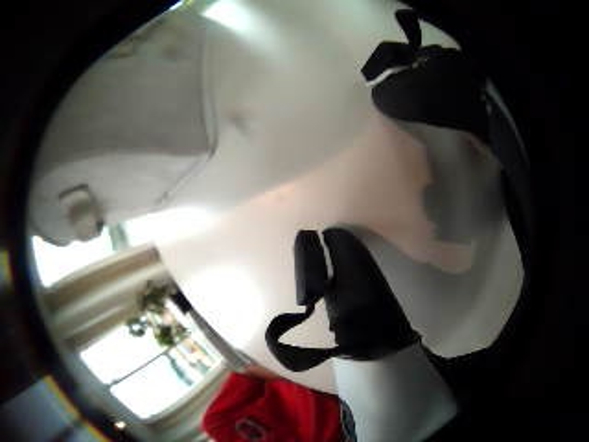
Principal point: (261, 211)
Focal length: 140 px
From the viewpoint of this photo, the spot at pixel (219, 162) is 75 mm away.
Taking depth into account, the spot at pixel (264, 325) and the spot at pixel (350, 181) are 111 mm apart.
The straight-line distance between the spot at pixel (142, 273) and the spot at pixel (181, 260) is 1886 mm.
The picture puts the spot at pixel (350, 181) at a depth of 46 mm.
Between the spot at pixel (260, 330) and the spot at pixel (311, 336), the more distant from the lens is the spot at pixel (260, 330).
